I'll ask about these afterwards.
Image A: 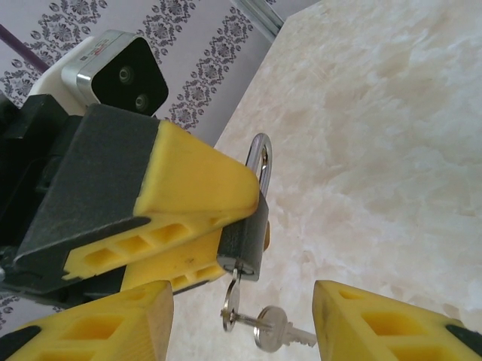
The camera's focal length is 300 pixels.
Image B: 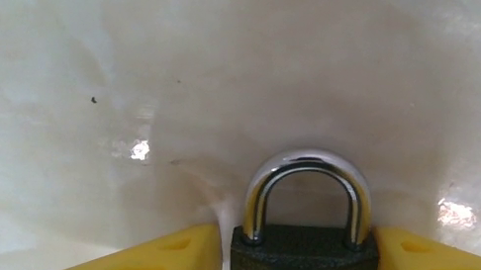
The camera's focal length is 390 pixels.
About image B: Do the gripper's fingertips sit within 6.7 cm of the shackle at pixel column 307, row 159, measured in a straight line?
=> Yes
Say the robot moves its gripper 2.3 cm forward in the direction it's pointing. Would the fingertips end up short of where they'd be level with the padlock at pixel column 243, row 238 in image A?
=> No
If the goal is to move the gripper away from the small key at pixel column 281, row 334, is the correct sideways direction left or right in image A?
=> Left
